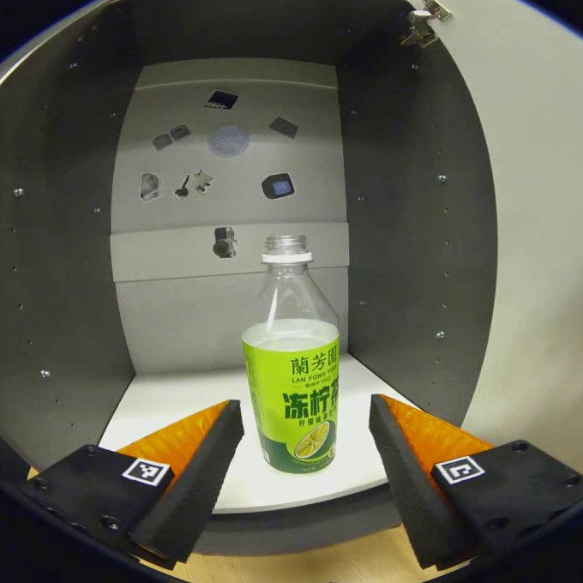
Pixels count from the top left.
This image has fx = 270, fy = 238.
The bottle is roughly 5 cm across.
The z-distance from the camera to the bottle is 14 cm.
